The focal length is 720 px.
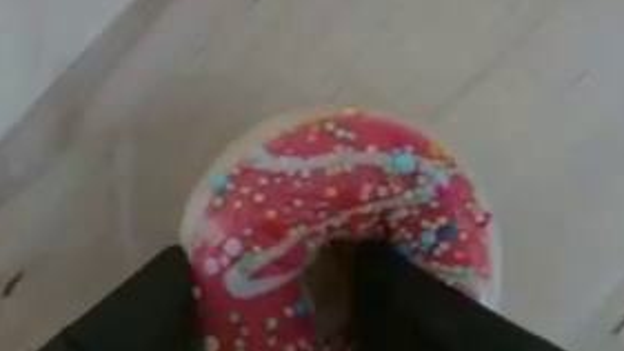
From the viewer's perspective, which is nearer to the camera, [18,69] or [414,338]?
[414,338]

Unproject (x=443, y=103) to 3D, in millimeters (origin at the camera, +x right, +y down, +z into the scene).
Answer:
(21, -12, 120)

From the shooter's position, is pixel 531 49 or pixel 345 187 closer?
pixel 345 187

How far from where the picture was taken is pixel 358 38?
0.386 feet

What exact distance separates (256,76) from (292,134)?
17 millimetres

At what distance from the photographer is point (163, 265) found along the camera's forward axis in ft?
0.309

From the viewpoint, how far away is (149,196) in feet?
0.368

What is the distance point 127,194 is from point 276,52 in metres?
0.033

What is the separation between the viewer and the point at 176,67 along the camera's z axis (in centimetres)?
11.3

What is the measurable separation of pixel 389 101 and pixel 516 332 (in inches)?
1.95

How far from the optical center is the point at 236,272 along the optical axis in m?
0.099

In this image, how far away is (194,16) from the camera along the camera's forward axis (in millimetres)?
113

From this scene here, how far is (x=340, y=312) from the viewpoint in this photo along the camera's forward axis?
0.335ft

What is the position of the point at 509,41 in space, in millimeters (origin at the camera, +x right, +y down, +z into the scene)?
(32, -22, 122)

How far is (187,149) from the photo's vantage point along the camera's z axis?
0.113m

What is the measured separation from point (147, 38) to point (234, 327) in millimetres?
47
